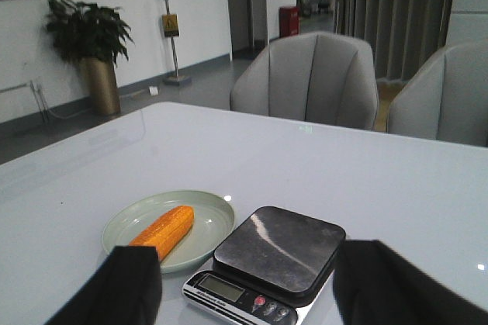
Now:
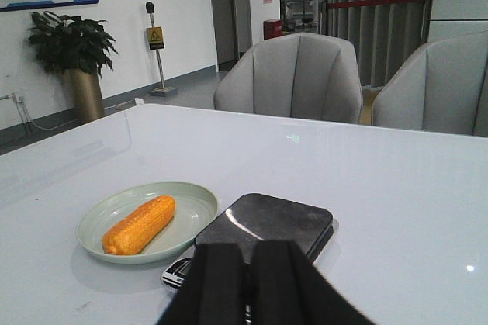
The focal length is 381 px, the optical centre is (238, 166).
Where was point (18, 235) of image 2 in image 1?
[47, 239]
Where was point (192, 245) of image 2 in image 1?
[211, 257]
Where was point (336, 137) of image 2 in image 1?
[350, 144]
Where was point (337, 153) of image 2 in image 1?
[351, 161]
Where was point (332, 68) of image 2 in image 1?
[348, 70]
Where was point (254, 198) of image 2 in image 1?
[270, 211]
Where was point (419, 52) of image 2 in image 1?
[437, 56]
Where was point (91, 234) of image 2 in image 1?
[115, 242]
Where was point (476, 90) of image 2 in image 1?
out of view
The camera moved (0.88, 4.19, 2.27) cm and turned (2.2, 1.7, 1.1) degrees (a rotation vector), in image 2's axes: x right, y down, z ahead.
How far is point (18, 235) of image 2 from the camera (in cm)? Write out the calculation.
In image 1: (47, 239)
Lens distortion: small
With the camera's turn undone = (47, 239) rotated by (-2.2, -1.7, -1.1) degrees = (33, 259)
Disparity in y = 259 − 235 = 24 px
Pixels from centre = 259 − 166 = 93 px
Depth = (focal length × move down − pixels from centre × move ahead) ÷ disparity = (381 × 4.19 − 93 × 2.27) ÷ 24 = (1596.39 − 211.11) ÷ 24 = 1385.28 ÷ 24 = 57.7 cm
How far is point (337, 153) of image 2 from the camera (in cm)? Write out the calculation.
In image 1: (351, 161)
Lens distortion: small
With the camera's turn undone = (351, 161) rotated by (-2.2, -1.7, -1.1) degrees = (339, 174)
Disparity in y = 174 − 153 = 21 px
Pixels from centre = 174 − 166 = 8 px
Depth = (focal length × move down − pixels from centre × move ahead) ÷ disparity = (381 × 4.19 − 8 × 2.27) ÷ 21 = (1596.39 − 18.16) ÷ 21 = 1578.23 ÷ 21 = 75.2 cm
